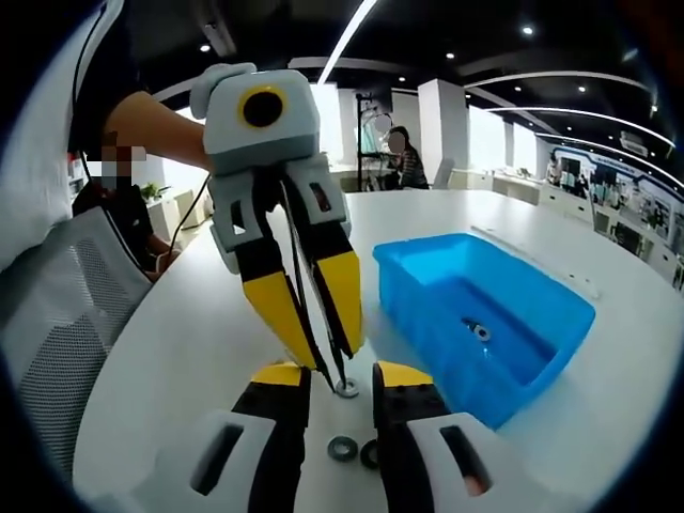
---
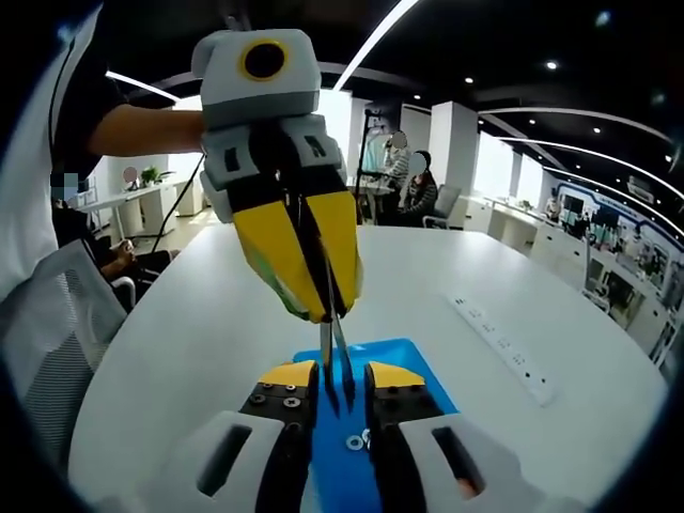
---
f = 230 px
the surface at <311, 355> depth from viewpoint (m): 0.194
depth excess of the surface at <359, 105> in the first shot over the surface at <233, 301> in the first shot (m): 1.430
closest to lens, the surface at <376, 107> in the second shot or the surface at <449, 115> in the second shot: surface at <376, 107> in the second shot
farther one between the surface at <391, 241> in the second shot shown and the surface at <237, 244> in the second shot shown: surface at <391, 241> in the second shot shown
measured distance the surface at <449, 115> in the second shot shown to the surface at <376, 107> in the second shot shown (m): 2.639
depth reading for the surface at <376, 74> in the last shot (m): 2.772
